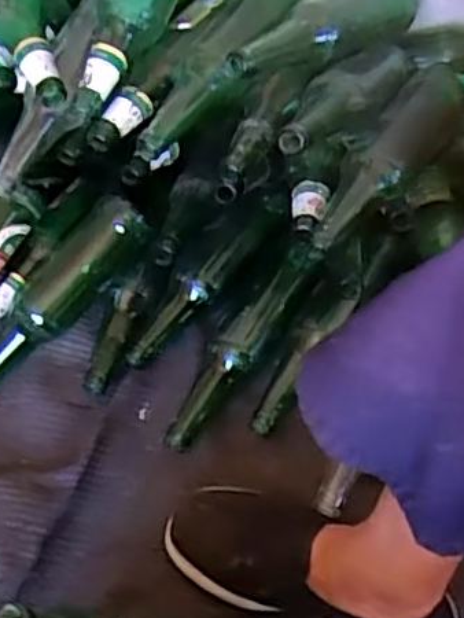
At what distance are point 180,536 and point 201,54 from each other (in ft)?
1.483

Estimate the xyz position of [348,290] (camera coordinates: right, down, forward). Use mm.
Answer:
(109, -18, 751)

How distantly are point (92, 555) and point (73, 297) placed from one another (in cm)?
25.0

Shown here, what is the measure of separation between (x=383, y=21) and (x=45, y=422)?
0.550 m

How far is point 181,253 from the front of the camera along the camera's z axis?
32.76 inches

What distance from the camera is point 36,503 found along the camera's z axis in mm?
763

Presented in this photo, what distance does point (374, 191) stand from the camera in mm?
719

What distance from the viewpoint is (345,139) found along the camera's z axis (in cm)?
78.5

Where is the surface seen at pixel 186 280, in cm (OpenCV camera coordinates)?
(-4.8, -3.1, 85.8)

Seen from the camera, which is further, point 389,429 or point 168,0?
point 168,0

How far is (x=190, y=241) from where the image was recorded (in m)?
0.839

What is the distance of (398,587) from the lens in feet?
2.113

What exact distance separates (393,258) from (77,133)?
0.351m

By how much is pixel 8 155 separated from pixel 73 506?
1.218 ft

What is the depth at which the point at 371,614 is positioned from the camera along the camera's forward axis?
0.666 m

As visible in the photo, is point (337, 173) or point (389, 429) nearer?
point (389, 429)

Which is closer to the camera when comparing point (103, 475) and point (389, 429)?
point (389, 429)

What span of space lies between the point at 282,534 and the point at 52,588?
0.234 m

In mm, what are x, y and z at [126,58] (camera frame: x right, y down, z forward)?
(-101, -243, 771)

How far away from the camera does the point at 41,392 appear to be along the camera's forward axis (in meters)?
0.851

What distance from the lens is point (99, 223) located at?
849 millimetres
